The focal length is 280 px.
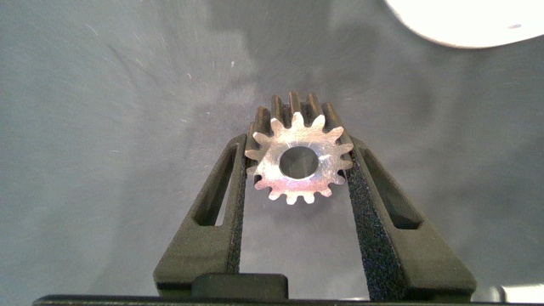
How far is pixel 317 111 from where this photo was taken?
0.102 metres

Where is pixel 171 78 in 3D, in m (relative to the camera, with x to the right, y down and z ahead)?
(-0.054, -0.040, 0.147)

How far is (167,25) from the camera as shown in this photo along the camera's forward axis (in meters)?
0.134

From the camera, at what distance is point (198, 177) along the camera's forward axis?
0.589 feet

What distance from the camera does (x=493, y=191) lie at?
7.62 inches

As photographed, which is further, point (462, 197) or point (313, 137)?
point (462, 197)

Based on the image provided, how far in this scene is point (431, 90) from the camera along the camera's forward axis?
0.507ft

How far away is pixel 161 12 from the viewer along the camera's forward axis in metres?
0.131

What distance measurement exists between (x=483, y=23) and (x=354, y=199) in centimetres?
10.6

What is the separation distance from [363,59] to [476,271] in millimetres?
223

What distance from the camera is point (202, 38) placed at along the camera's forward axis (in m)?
0.137

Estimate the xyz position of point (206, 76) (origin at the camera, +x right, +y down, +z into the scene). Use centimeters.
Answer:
(-3.5, -4.1, 14.7)

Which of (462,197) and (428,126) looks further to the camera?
(462,197)

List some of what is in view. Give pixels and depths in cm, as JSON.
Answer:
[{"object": "white disc", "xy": [477, 21], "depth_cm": 12.8}, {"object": "smaller gear", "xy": [274, 176], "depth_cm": 11.2}]

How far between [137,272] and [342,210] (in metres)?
0.174

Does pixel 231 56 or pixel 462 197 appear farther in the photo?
pixel 462 197

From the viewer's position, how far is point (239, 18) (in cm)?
13.3
